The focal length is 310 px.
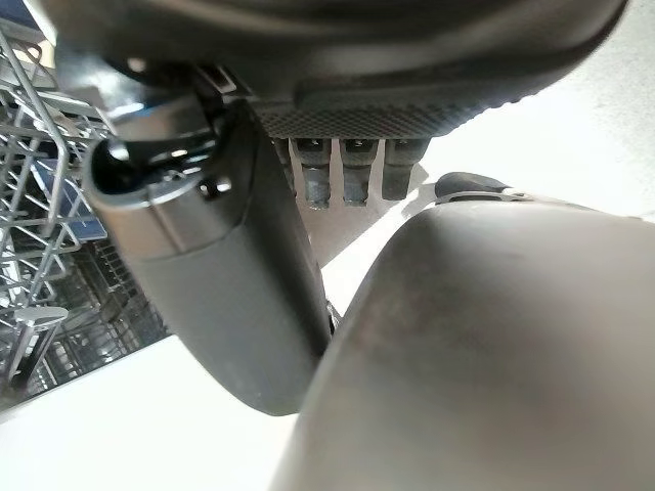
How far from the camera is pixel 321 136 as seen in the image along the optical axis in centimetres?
8.6

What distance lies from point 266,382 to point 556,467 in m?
0.057

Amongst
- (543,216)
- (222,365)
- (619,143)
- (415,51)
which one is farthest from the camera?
(619,143)

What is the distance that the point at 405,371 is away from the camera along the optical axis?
2.44 inches

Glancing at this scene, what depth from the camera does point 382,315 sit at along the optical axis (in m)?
0.075

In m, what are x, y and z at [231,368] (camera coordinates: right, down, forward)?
(-0.022, 0.026, 0.071)

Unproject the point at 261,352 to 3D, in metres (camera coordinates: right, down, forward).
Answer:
(-0.014, 0.021, 0.068)

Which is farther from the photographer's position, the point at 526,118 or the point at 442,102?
the point at 526,118

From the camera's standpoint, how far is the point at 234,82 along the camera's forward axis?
0.052m

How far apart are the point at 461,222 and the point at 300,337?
67mm

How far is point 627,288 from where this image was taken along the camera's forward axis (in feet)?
0.250

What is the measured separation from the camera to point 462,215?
107 millimetres

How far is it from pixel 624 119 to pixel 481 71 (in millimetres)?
681

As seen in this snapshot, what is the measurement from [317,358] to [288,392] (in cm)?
1.2

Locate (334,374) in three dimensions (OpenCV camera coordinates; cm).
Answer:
(0.1, 2.6, 6.7)

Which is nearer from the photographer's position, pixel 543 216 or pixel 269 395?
pixel 269 395

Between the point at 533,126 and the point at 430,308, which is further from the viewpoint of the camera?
the point at 533,126

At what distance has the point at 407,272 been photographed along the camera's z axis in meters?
0.085

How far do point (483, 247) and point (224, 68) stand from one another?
78 millimetres

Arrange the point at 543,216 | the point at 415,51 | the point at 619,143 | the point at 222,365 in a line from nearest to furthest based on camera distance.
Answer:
1. the point at 415,51
2. the point at 222,365
3. the point at 543,216
4. the point at 619,143

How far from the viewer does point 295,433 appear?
6.5 cm

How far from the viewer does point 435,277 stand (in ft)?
0.266
